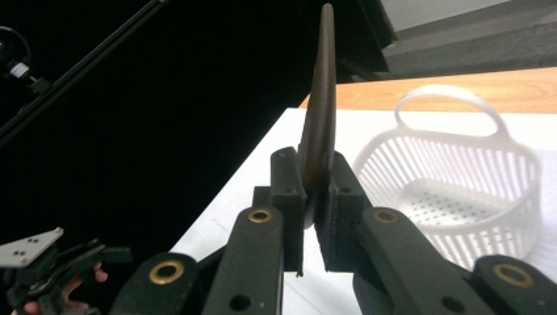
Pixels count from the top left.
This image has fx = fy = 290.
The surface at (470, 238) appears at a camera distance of 19.8 centimetres.
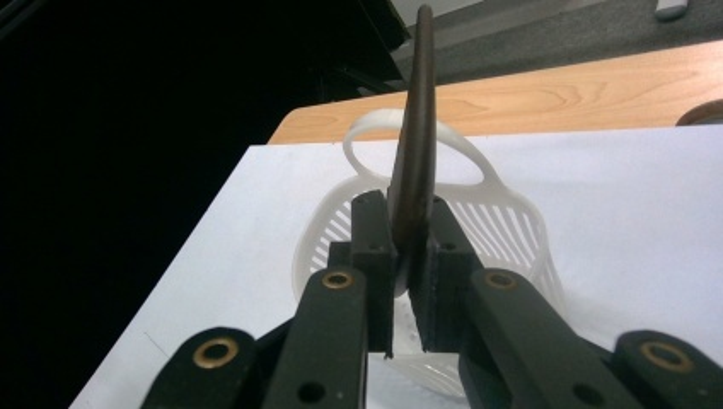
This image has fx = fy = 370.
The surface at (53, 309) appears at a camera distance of 94.9 centimetres.
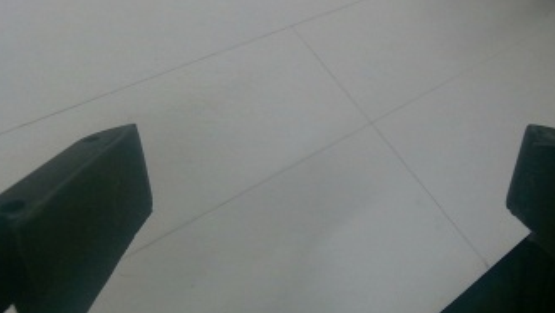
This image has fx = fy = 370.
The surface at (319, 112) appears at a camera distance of 22.8 centimetres.
